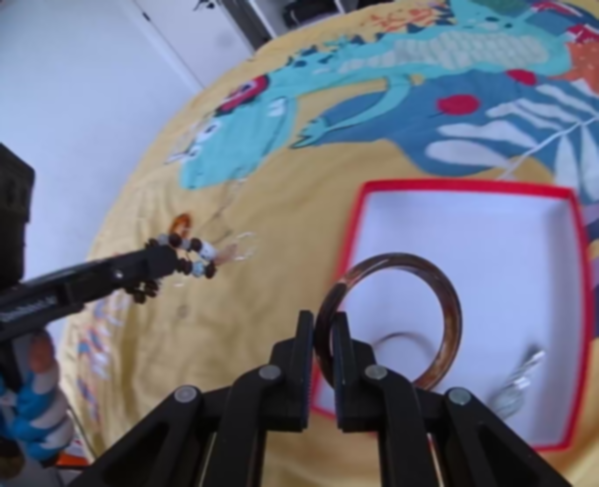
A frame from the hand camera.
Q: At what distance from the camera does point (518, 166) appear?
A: 21 cm
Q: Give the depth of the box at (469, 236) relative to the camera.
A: 21 cm
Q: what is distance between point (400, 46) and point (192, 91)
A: 226 cm
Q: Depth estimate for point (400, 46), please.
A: 44 cm
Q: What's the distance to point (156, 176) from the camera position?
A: 69 cm
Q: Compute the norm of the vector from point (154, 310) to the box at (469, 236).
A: 45 cm
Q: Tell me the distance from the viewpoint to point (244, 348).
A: 27 cm
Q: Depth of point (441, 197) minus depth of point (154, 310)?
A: -17 cm
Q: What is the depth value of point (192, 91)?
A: 208 cm
